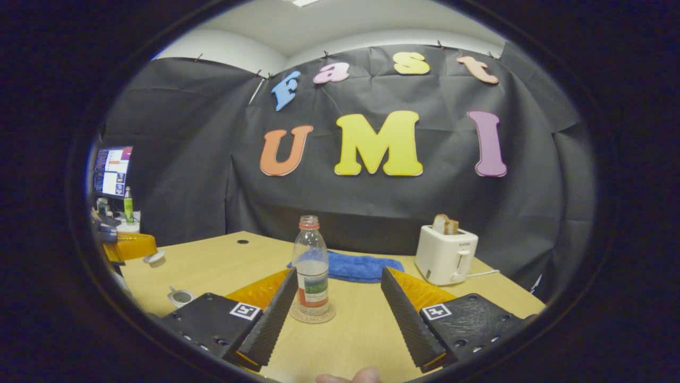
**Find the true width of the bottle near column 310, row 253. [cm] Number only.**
5.4

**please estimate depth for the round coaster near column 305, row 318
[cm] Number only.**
25.2

